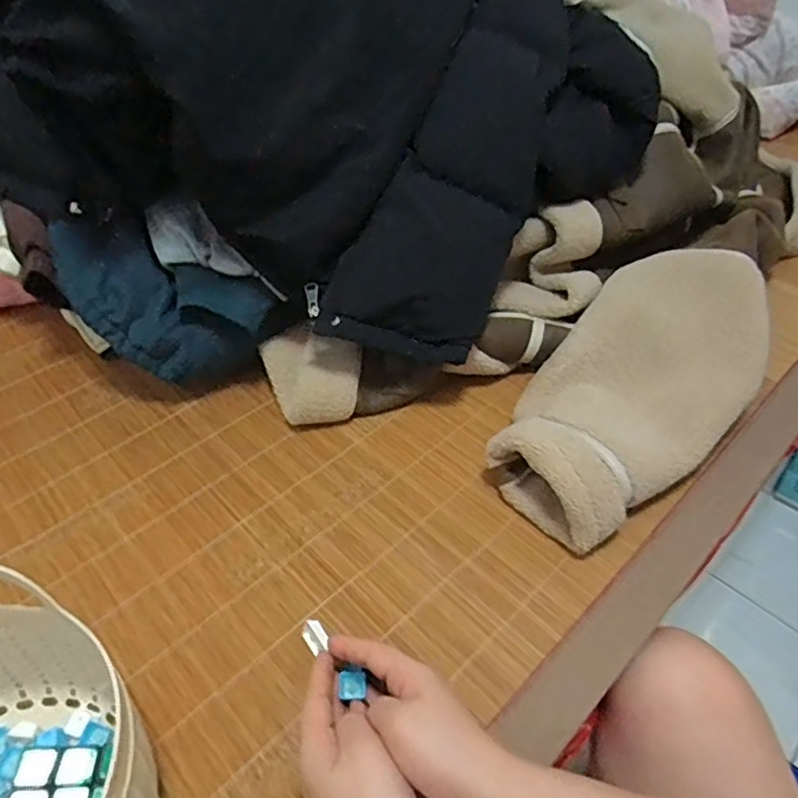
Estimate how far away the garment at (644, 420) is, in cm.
60.8
